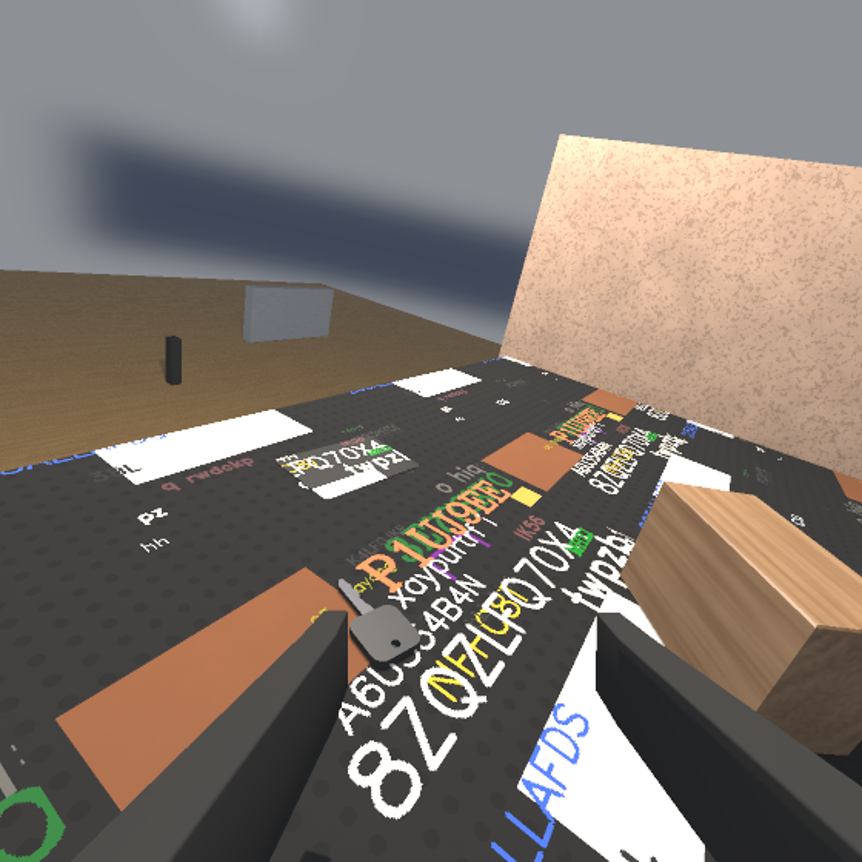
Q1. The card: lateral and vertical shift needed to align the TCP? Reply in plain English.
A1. You'd go 7.1 cm left and 3.6 cm up.

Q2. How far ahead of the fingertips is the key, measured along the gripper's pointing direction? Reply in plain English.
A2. 6.1 cm or so.

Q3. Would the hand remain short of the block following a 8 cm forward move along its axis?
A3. Nope

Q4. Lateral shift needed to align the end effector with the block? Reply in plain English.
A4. 11.3 cm right or so.

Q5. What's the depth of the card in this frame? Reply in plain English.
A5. I'd say 31.6 cm.

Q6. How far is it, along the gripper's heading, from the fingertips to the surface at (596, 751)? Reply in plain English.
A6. About 3.7 cm along the axis.

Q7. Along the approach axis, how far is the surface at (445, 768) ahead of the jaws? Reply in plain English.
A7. 2.0 cm more.

